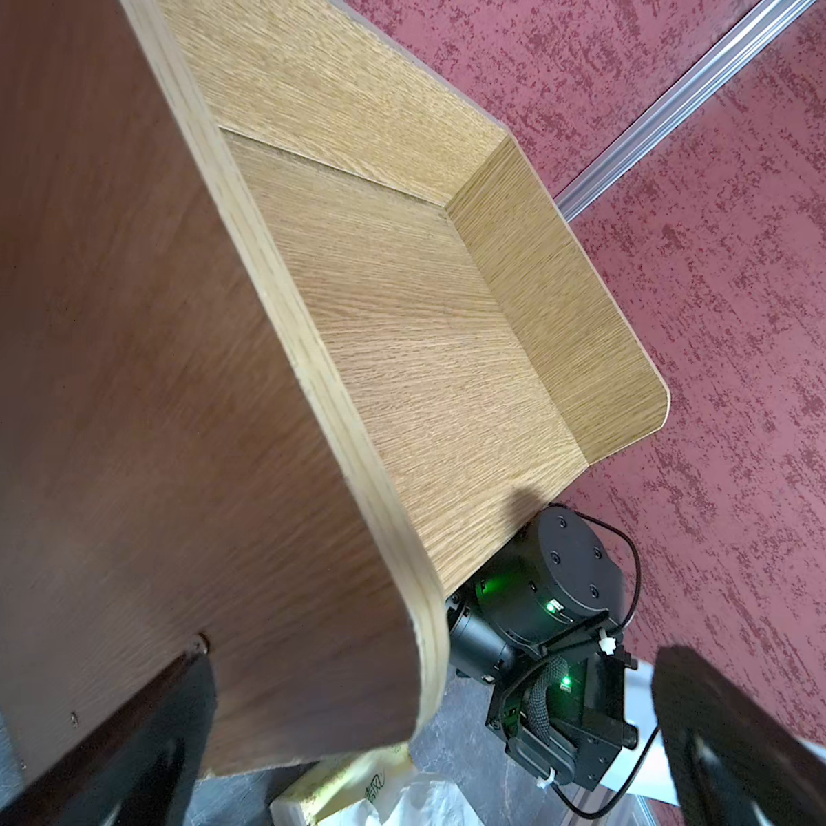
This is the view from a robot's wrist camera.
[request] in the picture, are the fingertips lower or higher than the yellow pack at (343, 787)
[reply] Higher.
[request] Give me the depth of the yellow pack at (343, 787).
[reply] 39.2 cm.
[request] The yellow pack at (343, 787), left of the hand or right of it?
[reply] Left.
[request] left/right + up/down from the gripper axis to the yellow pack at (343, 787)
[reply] Left by 7.8 cm / down by 35.7 cm.
